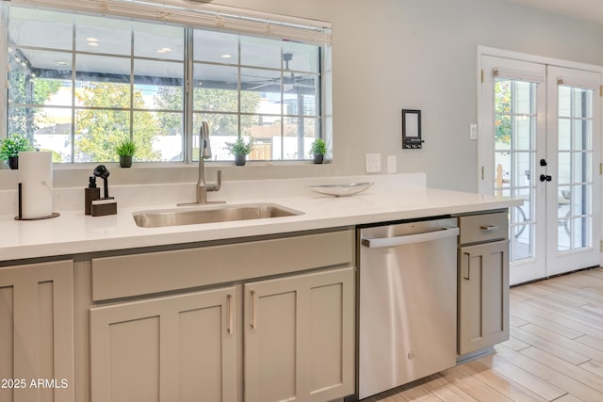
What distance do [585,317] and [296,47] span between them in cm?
267

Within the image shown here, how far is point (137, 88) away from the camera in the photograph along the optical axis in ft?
6.86

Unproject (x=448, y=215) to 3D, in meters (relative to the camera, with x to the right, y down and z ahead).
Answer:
(0.72, 0.07, 1.92)

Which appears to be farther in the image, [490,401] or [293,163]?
[293,163]

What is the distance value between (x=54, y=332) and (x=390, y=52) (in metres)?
2.42

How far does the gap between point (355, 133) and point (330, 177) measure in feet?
1.13

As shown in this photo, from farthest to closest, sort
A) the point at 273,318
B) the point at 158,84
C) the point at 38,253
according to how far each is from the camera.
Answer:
the point at 158,84 > the point at 273,318 > the point at 38,253

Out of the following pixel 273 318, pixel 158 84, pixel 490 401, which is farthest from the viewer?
pixel 158 84

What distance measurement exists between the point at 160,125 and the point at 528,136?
300 cm

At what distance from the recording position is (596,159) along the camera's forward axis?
12.6ft

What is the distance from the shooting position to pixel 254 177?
7.43 feet

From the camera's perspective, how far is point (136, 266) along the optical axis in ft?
4.17

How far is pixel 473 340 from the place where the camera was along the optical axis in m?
2.01

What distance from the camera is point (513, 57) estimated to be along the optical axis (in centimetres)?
320

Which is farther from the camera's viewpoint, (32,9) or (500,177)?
(500,177)

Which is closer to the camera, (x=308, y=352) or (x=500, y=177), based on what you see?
(x=308, y=352)

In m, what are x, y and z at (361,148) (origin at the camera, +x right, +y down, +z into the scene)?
(0.39, -0.34, 2.55)

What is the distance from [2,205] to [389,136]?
85.1 inches

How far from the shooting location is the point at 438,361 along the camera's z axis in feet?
6.32

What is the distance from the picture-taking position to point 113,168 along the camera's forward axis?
1.94 metres

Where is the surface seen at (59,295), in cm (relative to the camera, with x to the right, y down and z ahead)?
(-73, 29, 119)

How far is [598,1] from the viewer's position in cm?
319

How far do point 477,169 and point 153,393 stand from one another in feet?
8.85
